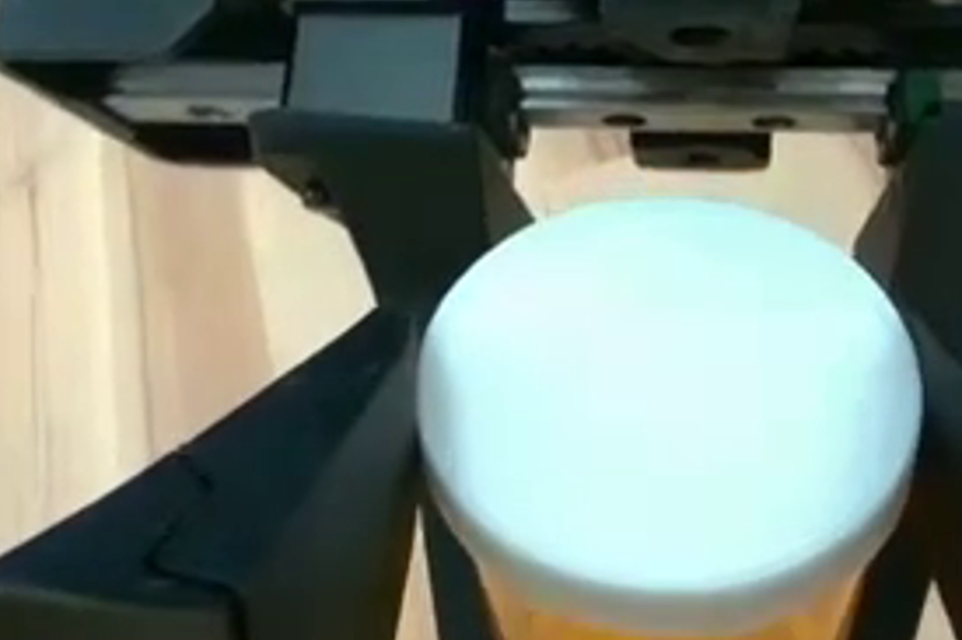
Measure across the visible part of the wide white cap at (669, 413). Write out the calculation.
True size ≈ 4.0 cm
Edge pixels: (669, 201), (669, 634)
Size in pixels = 634 - 201 = 433 px
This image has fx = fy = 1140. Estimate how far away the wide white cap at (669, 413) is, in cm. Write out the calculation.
Distance from the camera = focal length * true size / size in pixels = 1140 * 4.0 / 433 = 10.5 cm
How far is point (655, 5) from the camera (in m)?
0.127
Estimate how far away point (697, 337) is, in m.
0.102
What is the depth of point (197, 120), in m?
0.165
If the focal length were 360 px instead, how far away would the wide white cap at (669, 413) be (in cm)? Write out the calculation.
Distance from the camera = focal length * true size / size in pixels = 360 * 4.0 / 433 = 3.3 cm
